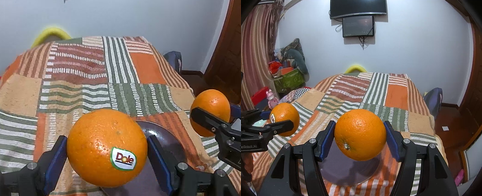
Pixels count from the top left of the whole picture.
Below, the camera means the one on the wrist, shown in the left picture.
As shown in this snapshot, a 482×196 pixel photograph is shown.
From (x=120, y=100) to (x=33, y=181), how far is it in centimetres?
34.7

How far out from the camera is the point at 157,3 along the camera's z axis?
3.694 ft

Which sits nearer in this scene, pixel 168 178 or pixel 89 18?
pixel 168 178

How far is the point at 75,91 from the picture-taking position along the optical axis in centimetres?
37.9

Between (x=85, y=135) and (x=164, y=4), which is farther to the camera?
(x=164, y=4)

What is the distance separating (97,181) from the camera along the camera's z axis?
0.084 metres

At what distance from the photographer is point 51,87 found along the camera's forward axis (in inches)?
13.74

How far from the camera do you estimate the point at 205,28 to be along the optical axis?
4.894 feet

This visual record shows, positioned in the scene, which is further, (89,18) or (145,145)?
(89,18)

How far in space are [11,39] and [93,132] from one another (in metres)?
1.319

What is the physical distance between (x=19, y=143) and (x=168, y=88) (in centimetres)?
47.2

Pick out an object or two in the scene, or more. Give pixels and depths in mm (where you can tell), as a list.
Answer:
- striped patchwork cloth (85, 81): 412 mm
- dark purple plate (163, 144)
- Dole sticker (123, 159): 84 mm

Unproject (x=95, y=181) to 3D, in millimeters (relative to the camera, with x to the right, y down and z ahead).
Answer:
(-17, 59, 85)

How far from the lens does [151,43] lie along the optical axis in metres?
1.429

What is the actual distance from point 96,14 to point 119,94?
0.973 m

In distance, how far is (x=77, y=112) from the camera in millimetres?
318

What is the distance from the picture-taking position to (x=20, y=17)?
31.25 inches

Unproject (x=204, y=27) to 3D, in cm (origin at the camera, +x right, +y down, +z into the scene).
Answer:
(115.1, -94.6, 147.3)
